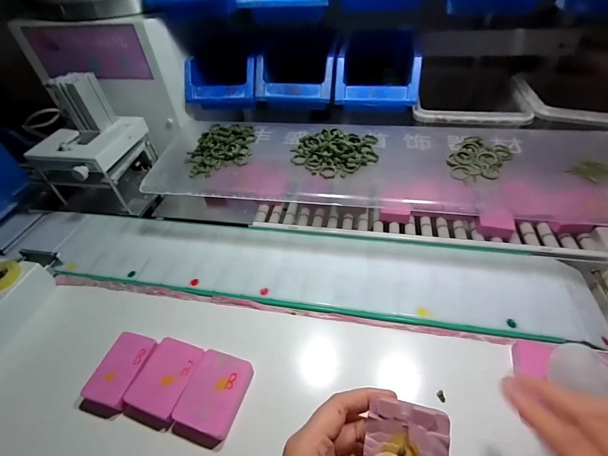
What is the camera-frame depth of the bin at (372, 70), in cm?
53.0
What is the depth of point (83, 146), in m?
0.448
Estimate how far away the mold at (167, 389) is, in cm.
32.9
